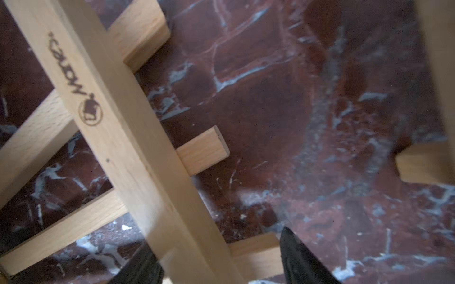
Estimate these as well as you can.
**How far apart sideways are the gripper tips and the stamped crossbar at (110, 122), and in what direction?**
1.8 in left

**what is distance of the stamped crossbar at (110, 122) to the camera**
About 2.6 in

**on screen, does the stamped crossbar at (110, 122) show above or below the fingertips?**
Above

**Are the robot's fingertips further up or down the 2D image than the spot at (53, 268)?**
Up

